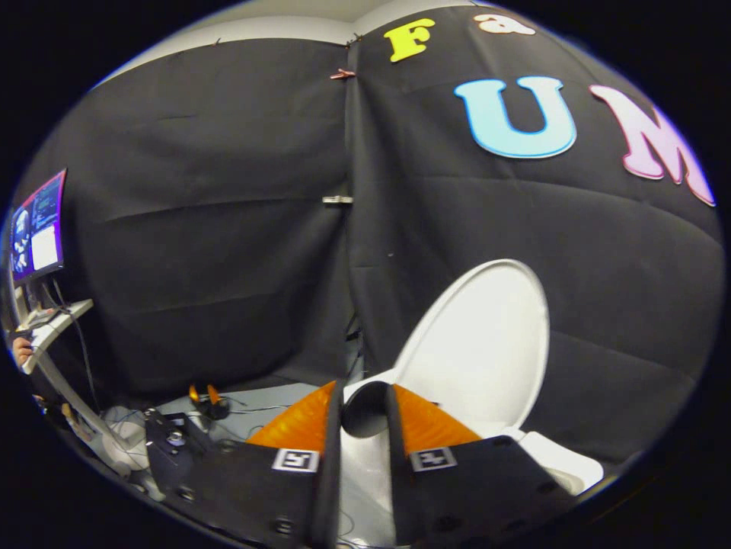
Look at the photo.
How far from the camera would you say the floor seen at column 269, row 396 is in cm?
108.5cm
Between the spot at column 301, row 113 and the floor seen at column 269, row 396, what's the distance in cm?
153.7cm
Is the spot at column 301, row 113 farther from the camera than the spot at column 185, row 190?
Yes
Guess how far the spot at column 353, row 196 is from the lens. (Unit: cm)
98.8cm
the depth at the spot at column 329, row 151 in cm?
91.4cm
